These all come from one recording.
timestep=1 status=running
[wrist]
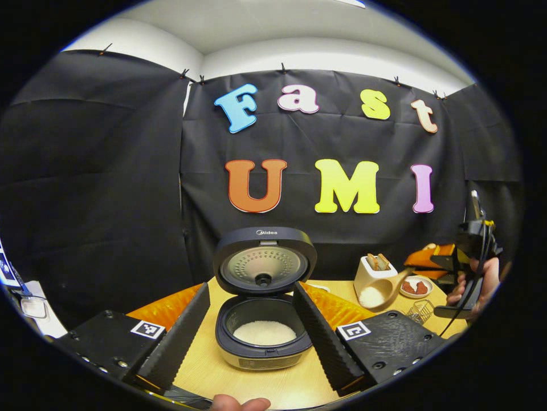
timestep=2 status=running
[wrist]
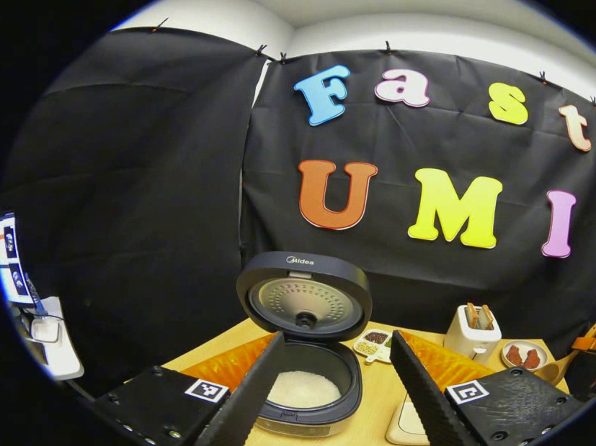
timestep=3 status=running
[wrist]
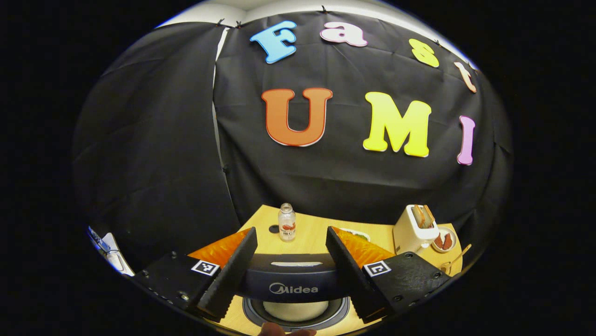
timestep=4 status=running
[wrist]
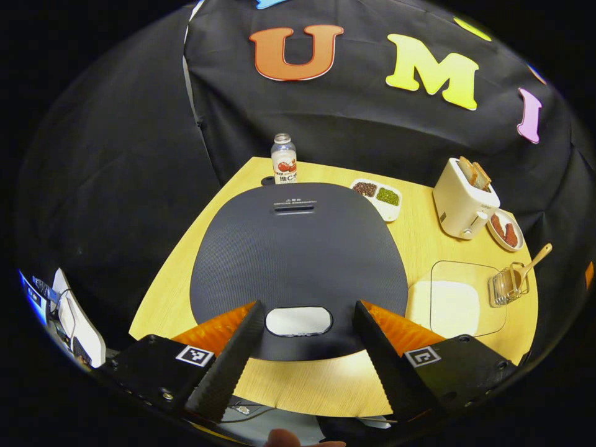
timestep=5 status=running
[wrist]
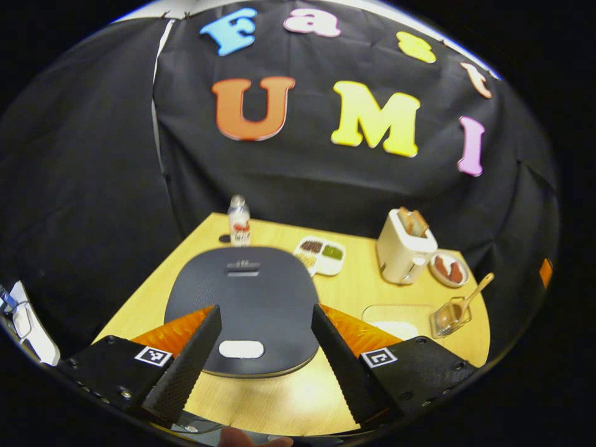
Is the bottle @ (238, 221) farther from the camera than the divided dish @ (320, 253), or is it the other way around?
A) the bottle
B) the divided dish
B
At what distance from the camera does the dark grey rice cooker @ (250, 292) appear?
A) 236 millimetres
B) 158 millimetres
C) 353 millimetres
A
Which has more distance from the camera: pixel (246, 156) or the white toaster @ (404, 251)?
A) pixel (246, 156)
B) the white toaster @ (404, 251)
A
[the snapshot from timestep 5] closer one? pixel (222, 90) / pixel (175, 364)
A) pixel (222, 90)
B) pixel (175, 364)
B
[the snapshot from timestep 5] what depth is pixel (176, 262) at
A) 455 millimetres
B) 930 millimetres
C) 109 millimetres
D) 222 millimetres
A
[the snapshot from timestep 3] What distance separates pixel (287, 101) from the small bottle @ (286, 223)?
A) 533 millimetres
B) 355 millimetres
A
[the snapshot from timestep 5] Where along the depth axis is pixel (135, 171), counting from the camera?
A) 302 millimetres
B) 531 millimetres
B
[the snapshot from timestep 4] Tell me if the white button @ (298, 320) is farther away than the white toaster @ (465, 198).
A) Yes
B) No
B
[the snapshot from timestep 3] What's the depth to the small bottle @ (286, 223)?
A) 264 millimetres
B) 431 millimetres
B
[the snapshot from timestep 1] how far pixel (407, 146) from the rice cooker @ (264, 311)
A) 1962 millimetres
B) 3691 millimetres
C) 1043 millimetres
C
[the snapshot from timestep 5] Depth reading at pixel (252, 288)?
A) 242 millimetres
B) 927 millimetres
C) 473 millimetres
A
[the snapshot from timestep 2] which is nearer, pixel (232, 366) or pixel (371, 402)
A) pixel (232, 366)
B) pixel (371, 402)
A
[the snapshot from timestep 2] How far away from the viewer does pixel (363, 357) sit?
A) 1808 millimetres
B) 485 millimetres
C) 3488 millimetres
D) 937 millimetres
B
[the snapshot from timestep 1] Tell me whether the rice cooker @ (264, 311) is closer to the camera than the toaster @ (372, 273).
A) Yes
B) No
A
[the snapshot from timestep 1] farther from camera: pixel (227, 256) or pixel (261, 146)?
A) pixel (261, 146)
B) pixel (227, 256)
A
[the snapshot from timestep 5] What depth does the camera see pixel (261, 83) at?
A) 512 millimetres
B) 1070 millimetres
A
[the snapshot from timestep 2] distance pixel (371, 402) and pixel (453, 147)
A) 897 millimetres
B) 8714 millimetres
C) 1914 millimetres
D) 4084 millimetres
A
